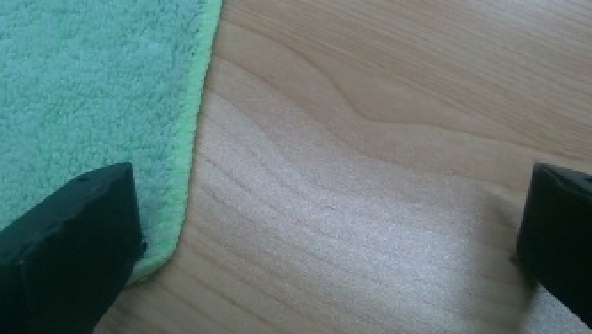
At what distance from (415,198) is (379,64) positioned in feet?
0.142

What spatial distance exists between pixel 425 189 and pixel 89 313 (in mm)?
82

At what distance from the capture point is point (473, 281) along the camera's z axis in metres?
0.096

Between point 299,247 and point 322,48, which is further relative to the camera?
point 322,48

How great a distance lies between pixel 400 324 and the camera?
9.3cm

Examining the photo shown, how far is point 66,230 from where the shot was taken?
61 mm

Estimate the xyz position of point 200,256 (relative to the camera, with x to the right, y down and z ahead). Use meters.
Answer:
(-0.024, 0.023, 0.098)

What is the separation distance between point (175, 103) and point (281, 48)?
0.037 meters

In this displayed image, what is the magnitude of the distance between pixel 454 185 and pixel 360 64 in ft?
0.150

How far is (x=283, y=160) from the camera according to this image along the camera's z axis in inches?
4.23

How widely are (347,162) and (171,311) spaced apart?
5.9 cm

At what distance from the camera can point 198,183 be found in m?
0.105

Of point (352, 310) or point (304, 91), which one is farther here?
point (304, 91)

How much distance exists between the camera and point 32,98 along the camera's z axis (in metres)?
0.114

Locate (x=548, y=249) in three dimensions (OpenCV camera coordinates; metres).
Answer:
(0.050, 0.016, 0.077)

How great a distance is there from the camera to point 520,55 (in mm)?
120

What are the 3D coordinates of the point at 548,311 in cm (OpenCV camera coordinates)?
(6.1, 3.5, 9.4)

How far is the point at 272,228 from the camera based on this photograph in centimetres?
10.1

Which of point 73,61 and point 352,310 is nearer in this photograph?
point 352,310

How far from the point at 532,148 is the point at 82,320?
11.6 centimetres

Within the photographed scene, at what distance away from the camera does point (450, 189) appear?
10.5 cm
